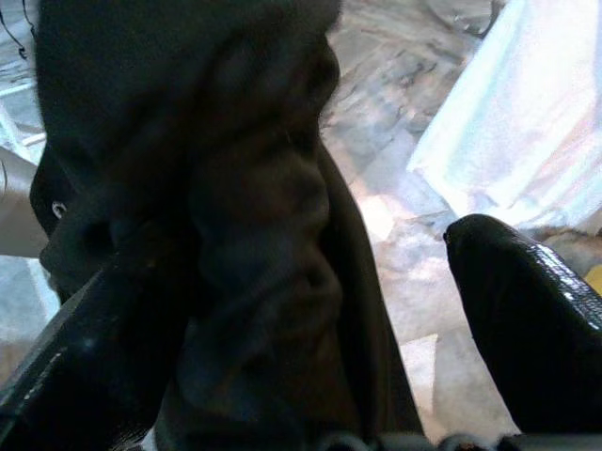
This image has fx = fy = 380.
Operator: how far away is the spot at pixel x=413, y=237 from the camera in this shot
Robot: 102.1 cm
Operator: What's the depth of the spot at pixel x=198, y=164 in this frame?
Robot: 7.8 cm
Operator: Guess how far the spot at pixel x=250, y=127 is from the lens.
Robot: 7.6 cm
